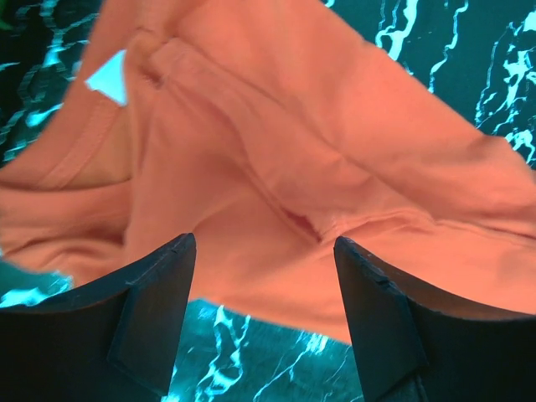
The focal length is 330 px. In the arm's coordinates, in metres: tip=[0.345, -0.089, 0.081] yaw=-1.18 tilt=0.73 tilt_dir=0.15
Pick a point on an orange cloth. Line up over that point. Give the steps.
Orange cloth: at (270, 136)
Spot straight below the gripper: (247, 221)
Error right in the picture ≈ 0.014 m
Error up in the picture ≈ 0.052 m
Picture right, in the arm's axes = (cos(yaw), sin(yaw)) = (cos(-1.18), sin(-1.18)) = (0.381, -0.925)
Picture up, in the arm's axes = (-sin(yaw), cos(yaw)) = (0.925, 0.381)
Move = error right × picture right + error up × picture up = 0.014 × (0.381, -0.925) + 0.052 × (0.925, 0.381) = (0.053, 0.007) m
New position = tip + move = (0.345, -0.089) + (0.053, 0.007) = (0.398, -0.082) m
Length of the move = √(0.053² + 0.007²) = 0.053 m
Lined up to begin with (within 0.02 m)? 0.053 ≥ 0.02, so no
